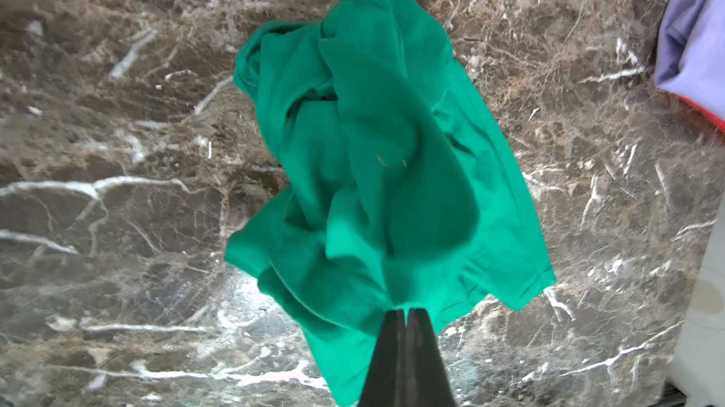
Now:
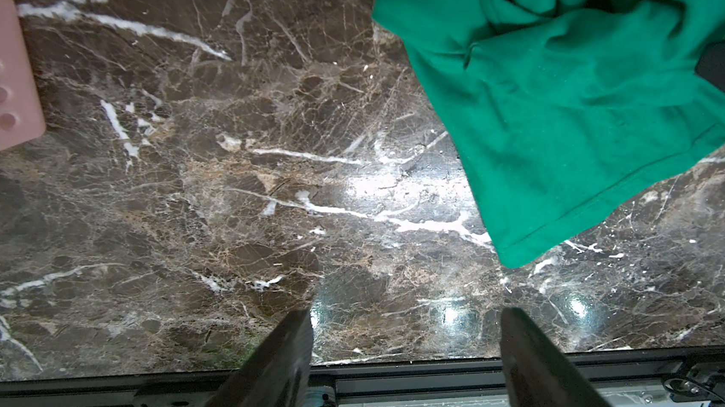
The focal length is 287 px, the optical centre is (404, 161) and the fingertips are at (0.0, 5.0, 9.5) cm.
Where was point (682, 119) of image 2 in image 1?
[459, 280]
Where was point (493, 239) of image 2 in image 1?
[328, 382]
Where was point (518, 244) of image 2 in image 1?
[347, 385]
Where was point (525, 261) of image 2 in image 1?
[356, 398]
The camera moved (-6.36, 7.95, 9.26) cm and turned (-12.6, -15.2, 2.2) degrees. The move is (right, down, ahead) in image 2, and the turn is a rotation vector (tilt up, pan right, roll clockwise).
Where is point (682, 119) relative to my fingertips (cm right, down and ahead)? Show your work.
Match in image 1: (459, 280)
Lens distortion: small
Corrected for the turn = (459, 280) rotated by (12.6, 15.2, -2.2) degrees = (541, 214)
Parallax in x = 541 − 682 = -141 px
Pixels from centre = 541 − 404 = 137 px
Depth = (focal length × move right − pixels from centre × move ahead) / parallax = (287 × (-6.36) − 137 × 9.26) / (-141) = (-1825.32 − 1268.62) / (-141) = -3093.94 / (-141) = 21.9 cm
Right of the camera ≈ 21.3 cm
Down from the camera ≈ -3.0 cm
Offset = (right, down, depth) − fingertips = (21.3, -3.0, 21.9) − (0.0, 5.0, 9.5) = (21.3, -8.0, 12.4) cm
If I closed now, would that point be between the fingertips? no
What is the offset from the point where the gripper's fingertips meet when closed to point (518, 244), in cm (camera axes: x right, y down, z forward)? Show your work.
Match in image 1: (347, 385)
Lens distortion: small
Corrected for the turn = (347, 385) rotated by (12.6, 15.2, -2.2) degrees = (433, 295)
Parallax in x = 433 − 518 = -85 px
Pixels from centre = 433 − 404 = 29 px
Depth = (focal length × move right − pixels from centre × move ahead) / parallax = (287 × (-6.36) − 29 × 9.26) / (-85) = (-1825.32 − 268.54) / (-85) = -2093.86 / (-85) = 24.6 cm
Right of the camera ≈ 9.8 cm
Down from the camera ≈ 6.8 cm
Offset = (right, down, depth) − fingertips = (9.8, 6.8, 24.6) − (0.0, 5.0, 9.5) = (9.8, 1.8, 15.1) cm
If I closed now, would that point be between the fingertips? no
